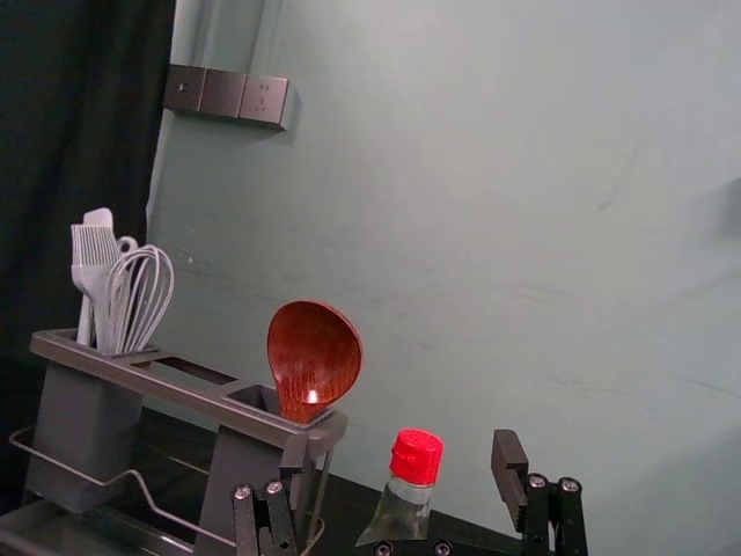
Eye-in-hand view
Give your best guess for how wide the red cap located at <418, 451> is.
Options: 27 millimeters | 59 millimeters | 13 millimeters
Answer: 27 millimeters
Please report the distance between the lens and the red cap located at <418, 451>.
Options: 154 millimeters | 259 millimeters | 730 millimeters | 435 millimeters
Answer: 259 millimeters
